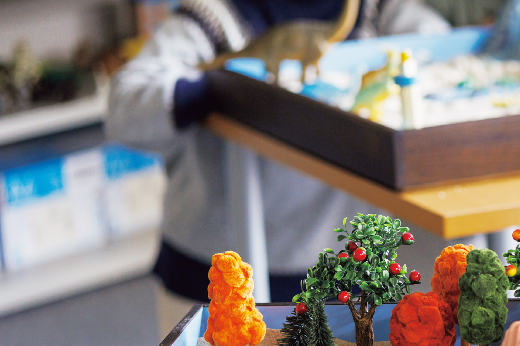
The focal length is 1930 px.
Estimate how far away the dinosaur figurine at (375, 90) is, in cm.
293.6
